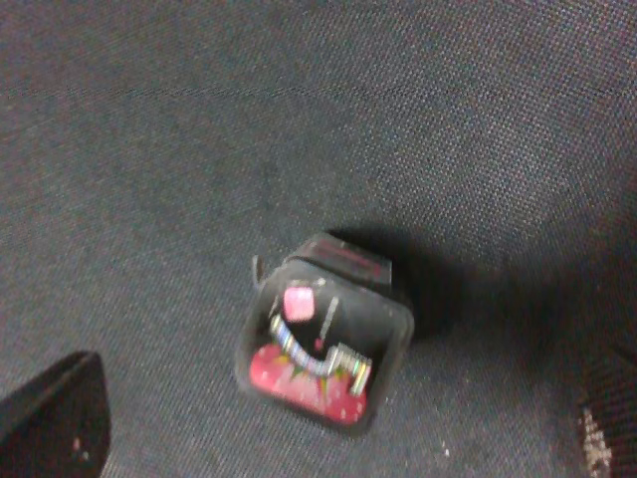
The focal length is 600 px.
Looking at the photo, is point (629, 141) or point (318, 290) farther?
point (629, 141)

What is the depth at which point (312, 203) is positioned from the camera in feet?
0.847

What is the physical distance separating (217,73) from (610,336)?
0.638 ft

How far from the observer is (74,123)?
0.271 meters

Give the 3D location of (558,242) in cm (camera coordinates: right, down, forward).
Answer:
(9.7, 0.3, 24.5)

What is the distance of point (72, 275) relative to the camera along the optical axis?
276 mm

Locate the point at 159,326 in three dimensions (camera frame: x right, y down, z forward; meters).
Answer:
(-0.071, 0.041, 0.272)

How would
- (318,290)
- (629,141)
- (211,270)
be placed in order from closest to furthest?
(318,290) → (629,141) → (211,270)

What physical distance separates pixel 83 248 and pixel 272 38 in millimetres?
125

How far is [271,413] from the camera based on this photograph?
0.268 metres

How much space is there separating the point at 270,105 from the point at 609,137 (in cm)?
13.7

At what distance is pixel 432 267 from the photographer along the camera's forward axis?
0.253m

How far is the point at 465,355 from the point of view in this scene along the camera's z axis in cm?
25.4

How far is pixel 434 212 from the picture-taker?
9.88 inches

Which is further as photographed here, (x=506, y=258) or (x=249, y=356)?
(x=506, y=258)

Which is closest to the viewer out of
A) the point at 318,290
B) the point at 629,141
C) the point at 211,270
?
the point at 318,290

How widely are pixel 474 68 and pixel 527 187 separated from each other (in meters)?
0.052

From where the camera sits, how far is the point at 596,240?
0.796 ft

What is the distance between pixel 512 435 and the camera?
253 mm

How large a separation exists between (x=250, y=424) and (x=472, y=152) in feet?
0.496

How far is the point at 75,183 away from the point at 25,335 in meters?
0.074

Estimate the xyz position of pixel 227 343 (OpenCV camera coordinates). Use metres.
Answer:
(-0.040, 0.048, 0.268)

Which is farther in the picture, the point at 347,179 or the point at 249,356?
the point at 347,179
